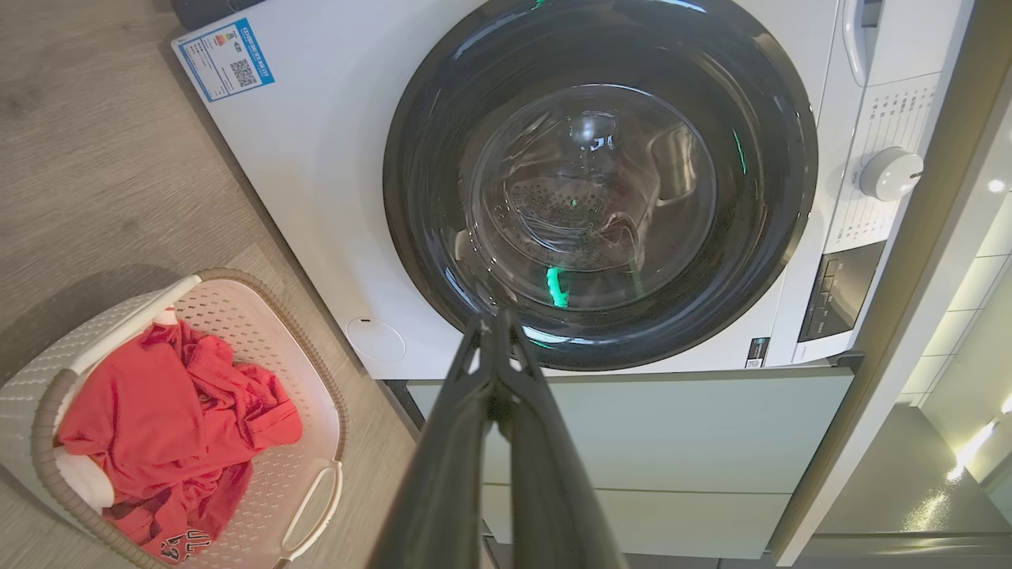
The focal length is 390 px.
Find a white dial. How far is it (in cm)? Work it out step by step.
Position in the image: (889, 172)
Endpoints: (879, 200), (902, 147)
Size in pixels = √((902 - 879)² + (200 - 147)²) = 58 px
Real size ≈ 5.8 cm
Depth = focal length × real size / size in pixels = 390 × 5.8 / 58 = 39.0 cm
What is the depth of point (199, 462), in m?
0.392
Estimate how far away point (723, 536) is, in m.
1.003
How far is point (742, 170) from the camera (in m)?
0.423
